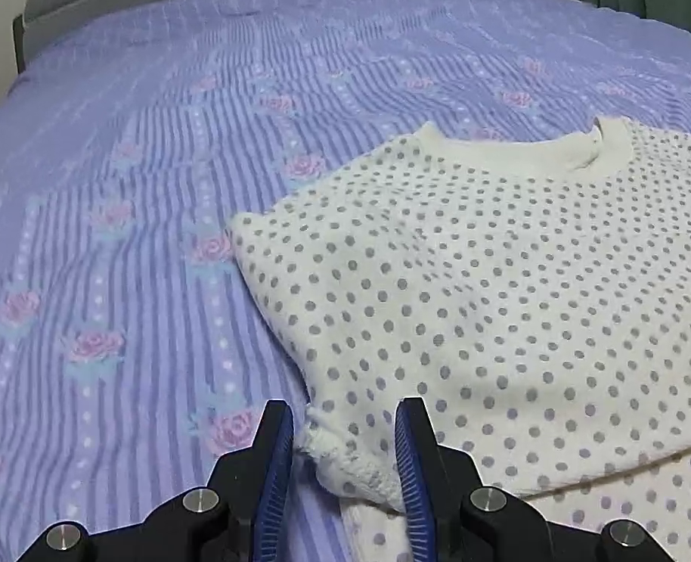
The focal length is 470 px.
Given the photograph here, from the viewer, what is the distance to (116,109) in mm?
392

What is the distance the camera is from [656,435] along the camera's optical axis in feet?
0.33

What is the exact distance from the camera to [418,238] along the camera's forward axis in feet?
0.55

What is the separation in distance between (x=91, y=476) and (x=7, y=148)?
0.46 m

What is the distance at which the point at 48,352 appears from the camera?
157mm

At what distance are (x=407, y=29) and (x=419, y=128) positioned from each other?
11.55 inches

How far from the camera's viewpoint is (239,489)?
0.08 metres

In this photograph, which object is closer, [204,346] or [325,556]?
[325,556]

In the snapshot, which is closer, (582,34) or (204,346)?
(204,346)

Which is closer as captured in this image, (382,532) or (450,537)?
(450,537)

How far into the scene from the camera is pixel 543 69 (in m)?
0.33

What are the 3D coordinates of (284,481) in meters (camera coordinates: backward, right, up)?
(-0.097, -0.014, -0.045)

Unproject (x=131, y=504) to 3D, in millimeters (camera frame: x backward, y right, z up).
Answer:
(-110, -60, -63)

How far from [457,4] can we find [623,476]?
67.1 cm

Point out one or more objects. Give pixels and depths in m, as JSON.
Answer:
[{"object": "shirt", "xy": [539, 297], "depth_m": 0.143}]

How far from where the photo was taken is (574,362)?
0.392ft

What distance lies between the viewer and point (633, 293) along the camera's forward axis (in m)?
0.14

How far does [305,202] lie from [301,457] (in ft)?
0.36
